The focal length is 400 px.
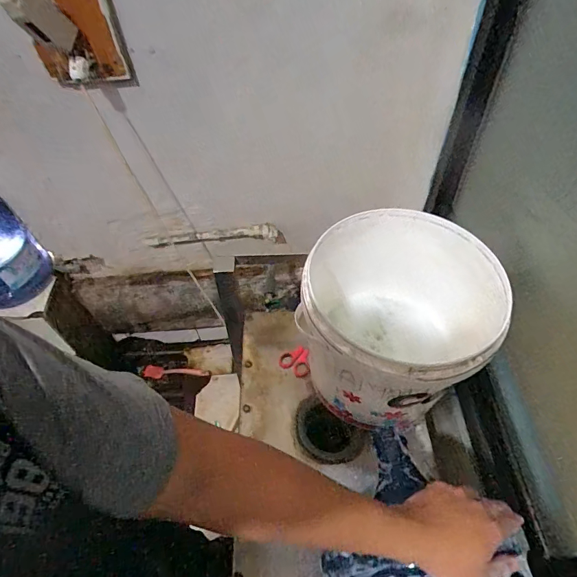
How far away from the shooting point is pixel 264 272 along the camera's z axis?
4.390 feet

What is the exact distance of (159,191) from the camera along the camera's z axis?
3.693ft

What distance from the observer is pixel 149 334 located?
1578mm

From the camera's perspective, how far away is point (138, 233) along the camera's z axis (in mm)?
1222

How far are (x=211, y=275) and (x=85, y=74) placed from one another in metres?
0.700

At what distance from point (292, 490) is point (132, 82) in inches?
32.44

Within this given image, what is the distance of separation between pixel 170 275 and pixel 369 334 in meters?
0.789

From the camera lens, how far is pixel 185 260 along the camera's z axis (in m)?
1.302

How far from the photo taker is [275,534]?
0.373 metres

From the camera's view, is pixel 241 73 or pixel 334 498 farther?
pixel 241 73

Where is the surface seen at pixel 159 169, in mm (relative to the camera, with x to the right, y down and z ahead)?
(-346, -318, 1063)

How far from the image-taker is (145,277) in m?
1.350

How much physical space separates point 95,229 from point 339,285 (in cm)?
81.6

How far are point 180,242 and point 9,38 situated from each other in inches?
24.63

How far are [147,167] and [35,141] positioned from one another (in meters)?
0.268

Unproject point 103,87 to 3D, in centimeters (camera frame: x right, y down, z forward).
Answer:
(-38.9, -42.2, 83.5)

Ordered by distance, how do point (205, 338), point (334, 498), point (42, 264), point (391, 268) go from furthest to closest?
point (205, 338)
point (42, 264)
point (391, 268)
point (334, 498)

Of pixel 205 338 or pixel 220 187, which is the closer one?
pixel 220 187

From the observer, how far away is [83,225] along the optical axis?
1217mm

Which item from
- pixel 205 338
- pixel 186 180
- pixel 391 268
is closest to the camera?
pixel 391 268

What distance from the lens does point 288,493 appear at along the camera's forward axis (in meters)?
0.381

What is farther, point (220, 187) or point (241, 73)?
point (220, 187)

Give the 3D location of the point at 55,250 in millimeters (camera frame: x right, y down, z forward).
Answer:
(-737, -121, 1260)
